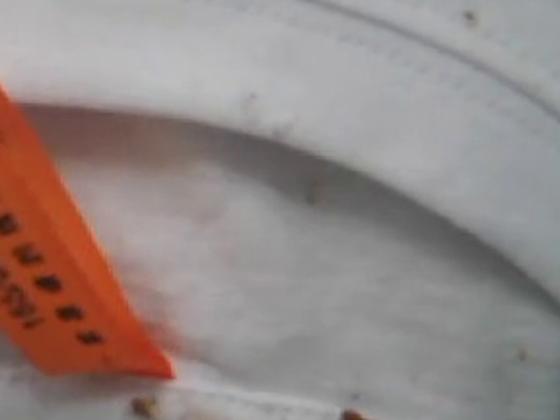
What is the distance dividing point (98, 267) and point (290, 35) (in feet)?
0.114

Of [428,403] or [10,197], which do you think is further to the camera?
[428,403]

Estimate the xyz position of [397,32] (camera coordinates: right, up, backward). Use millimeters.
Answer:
(13, 20, -111)

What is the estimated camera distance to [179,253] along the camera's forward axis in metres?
0.117

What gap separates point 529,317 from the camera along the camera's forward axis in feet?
0.395

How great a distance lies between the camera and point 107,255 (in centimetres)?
11.7

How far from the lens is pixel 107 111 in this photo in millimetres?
111

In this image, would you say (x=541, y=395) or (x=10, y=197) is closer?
(x=10, y=197)

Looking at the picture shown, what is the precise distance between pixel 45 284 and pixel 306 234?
0.104 ft

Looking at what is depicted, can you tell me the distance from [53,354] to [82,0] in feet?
0.135

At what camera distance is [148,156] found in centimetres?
11.3

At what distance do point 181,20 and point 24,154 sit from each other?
0.025 meters

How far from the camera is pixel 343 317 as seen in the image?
0.119m

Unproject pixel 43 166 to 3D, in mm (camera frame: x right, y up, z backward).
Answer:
(-26, 5, -104)

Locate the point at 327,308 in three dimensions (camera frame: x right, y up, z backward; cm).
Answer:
(0.6, -1.2, -11.9)

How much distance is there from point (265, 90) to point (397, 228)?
23 millimetres

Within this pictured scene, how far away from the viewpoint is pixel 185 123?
4.39 inches

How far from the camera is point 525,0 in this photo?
111 mm

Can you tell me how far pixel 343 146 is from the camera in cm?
11.3

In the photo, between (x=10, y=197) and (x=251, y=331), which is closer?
(x=10, y=197)
